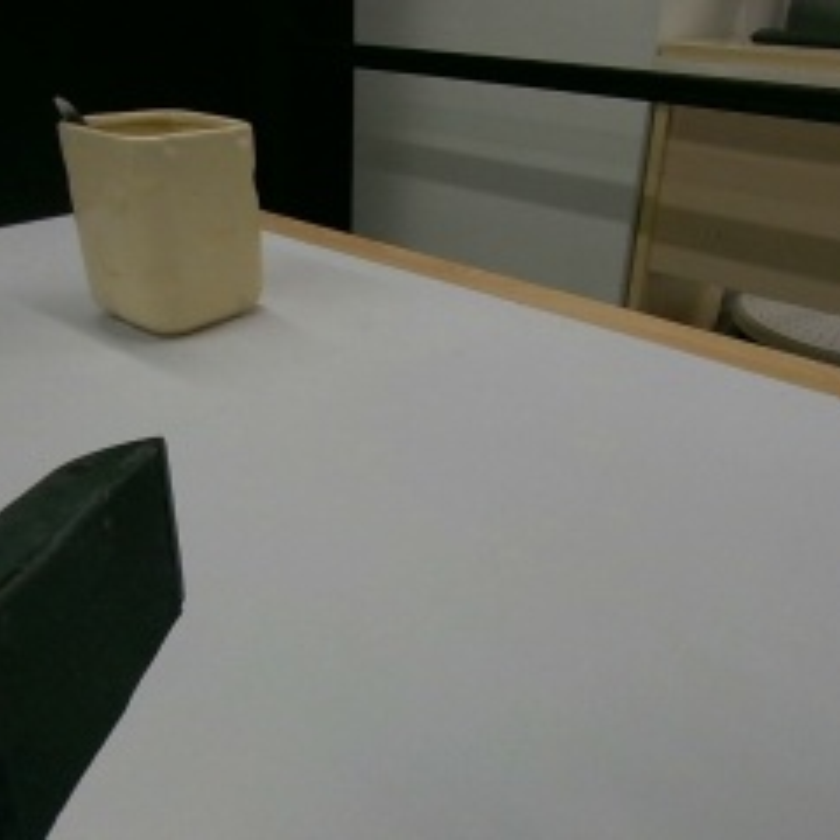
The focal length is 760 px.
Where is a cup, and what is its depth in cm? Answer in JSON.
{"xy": [162, 187], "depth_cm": 38.7}
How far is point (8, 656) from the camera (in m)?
0.062
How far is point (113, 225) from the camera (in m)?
0.400
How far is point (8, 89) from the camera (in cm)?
100.1
